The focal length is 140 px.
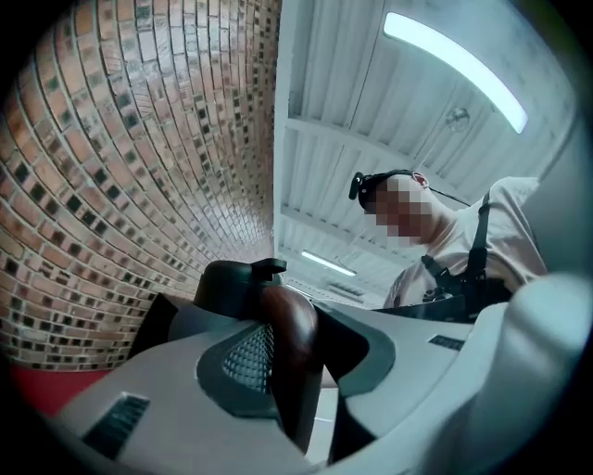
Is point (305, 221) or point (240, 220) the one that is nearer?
point (240, 220)

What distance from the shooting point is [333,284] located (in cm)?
495.1

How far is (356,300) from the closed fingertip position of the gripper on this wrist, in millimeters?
5869

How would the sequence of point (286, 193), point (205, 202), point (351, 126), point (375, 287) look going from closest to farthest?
1. point (205, 202)
2. point (351, 126)
3. point (286, 193)
4. point (375, 287)

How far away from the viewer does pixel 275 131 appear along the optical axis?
112.0 cm

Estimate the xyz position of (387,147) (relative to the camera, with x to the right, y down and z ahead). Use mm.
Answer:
(975, -866, 1119)

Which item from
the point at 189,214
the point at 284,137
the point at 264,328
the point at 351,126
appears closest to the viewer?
the point at 264,328

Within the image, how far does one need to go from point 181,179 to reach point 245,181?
1.892 ft

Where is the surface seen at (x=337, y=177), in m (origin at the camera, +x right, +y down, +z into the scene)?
(0.617, -0.733, 1.745)

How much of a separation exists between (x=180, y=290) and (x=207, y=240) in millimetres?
415

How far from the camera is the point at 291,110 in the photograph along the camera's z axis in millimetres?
1285

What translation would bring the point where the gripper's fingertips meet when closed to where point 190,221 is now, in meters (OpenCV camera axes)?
(-0.594, -0.118, 0.598)

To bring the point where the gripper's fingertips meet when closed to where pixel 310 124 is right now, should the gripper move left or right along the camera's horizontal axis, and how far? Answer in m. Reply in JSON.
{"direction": "right", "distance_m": 0.184}

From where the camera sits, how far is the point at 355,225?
7.517 ft

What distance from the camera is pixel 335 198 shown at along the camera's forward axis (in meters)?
2.038

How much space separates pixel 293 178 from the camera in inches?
81.08

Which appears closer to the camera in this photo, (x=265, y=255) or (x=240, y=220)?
(x=240, y=220)

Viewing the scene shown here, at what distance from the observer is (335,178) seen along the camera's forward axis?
1769 millimetres

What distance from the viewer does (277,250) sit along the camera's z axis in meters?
3.821

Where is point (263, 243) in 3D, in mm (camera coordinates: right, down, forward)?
(-469, 186, 2315)

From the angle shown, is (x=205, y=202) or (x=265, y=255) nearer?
(x=205, y=202)

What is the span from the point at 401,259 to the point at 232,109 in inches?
131.58

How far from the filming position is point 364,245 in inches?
96.26

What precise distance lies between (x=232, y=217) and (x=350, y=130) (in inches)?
57.69

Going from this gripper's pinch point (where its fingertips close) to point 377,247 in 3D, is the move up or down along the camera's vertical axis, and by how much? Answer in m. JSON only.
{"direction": "down", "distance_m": 0.232}

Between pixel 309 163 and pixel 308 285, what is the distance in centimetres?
487.2

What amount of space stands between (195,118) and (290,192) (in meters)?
1.924
